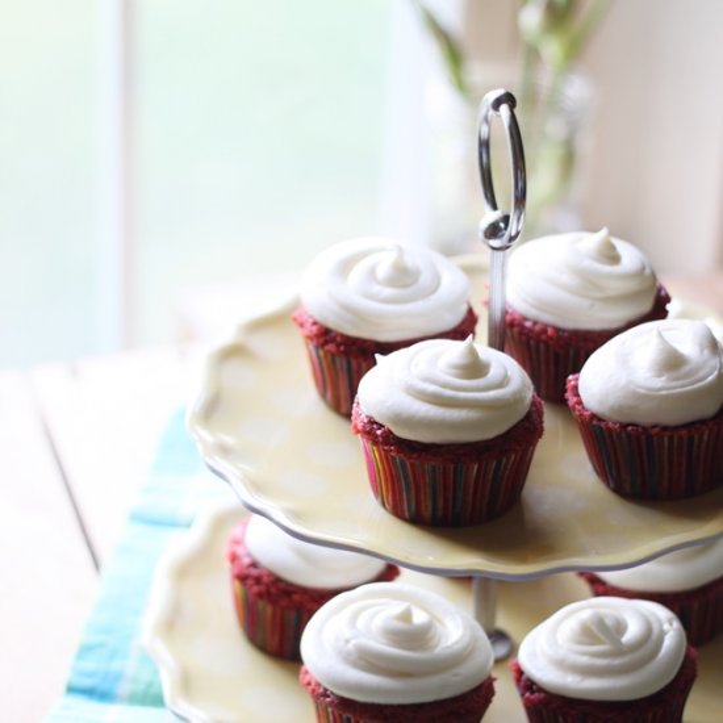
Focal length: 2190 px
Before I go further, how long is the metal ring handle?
5.8 cm

